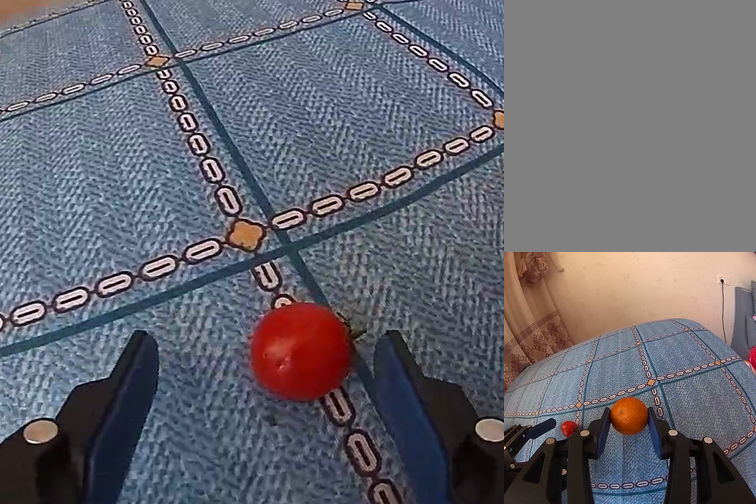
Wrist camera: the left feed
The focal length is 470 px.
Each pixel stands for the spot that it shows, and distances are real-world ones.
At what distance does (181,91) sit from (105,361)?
0.131 m

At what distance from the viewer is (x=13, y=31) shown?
0.924ft

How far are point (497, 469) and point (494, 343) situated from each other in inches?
2.93

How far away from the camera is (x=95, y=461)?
73mm

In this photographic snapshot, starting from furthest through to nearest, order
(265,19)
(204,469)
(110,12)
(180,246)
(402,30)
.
(110,12) > (265,19) > (402,30) > (180,246) > (204,469)

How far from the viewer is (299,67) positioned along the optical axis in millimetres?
215

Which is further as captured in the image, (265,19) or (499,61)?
(265,19)

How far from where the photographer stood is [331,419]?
0.122 m

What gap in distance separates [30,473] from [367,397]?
91 millimetres

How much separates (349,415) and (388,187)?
0.086 metres

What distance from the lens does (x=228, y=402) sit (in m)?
0.126

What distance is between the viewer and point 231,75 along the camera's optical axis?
21.4cm

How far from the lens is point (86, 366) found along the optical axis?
0.133m

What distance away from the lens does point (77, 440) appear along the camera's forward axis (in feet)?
0.250

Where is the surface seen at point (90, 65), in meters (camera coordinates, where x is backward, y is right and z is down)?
(-0.235, -0.091, -0.103)

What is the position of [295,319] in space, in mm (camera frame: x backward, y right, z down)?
(-117, 11, 17)

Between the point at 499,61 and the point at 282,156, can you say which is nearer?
the point at 282,156

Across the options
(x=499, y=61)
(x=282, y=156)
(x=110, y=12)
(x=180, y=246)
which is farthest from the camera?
(x=110, y=12)

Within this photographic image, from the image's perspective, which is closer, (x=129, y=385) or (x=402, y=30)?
(x=129, y=385)

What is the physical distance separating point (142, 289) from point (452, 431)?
10.4 centimetres

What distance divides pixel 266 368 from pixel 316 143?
101 millimetres

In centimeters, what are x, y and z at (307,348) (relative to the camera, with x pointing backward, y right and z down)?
(-11.3, 1.4, 2.4)

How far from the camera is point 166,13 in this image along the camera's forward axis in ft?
0.888
